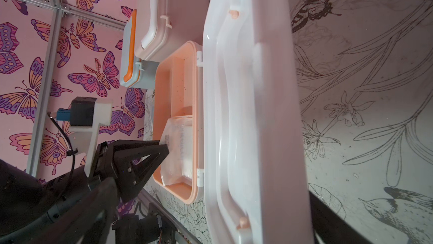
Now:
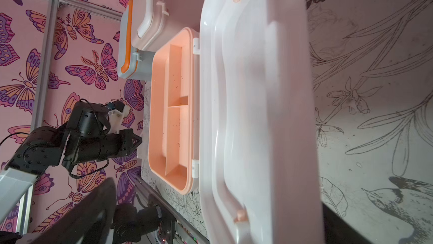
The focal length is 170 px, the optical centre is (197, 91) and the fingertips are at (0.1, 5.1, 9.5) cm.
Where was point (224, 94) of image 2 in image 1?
[227, 106]
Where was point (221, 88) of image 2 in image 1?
[224, 100]
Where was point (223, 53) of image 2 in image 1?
[225, 66]
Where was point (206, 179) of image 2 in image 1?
[211, 188]
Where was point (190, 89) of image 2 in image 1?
[194, 100]
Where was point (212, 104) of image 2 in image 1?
[216, 115]
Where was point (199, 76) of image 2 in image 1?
[202, 88]
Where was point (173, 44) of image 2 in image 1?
[177, 56]
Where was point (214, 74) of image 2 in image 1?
[217, 87]
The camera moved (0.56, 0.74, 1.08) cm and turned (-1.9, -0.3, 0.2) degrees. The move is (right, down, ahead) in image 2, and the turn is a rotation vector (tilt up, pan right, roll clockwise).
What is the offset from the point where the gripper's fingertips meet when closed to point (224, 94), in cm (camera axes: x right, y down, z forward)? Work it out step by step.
Match in image 1: (227, 106)
Lens distortion: small
Corrected for the turn = (227, 106) rotated by (1.9, 0.3, -0.2) degrees = (228, 100)
Disparity in y = 100 - 94 = 6 px, too small to triangulate
Depth ~ 19.3 cm
Right of the camera = (x - centre x) * depth / focal length = (224 - 197) * 19.3 / 170 = 3.1 cm
Down from the camera = (y - centre y) * depth / focal length = (94 - 91) * 19.3 / 170 = 0.3 cm
From the fingertips = (right, down, depth) - fingertips = (3.1, 0.3, 19.3) - (0.1, 5.1, 9.5) = (3.0, -4.8, 9.8) cm
Between the fingers? no
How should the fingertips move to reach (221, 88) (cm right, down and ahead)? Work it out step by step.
Match in image 1: (224, 100)
Lens distortion: small
Corrected for the turn = (224, 100) rotated by (1.9, 0.3, -0.2) degrees = (225, 94)
Disparity in y = 94 - 88 = 6 px, too small to triangulate
Depth ~ 19.5 cm
Right of the camera = (x - centre x) * depth / focal length = (221 - 197) * 19.5 / 170 = 2.8 cm
Down from the camera = (y - centre y) * depth / focal length = (88 - 91) * 19.5 / 170 = -0.3 cm
From the fingertips = (right, down, depth) - fingertips = (2.8, -0.3, 19.5) - (0.1, 5.1, 9.5) = (2.7, -5.4, 10.0) cm
Between the fingers? no
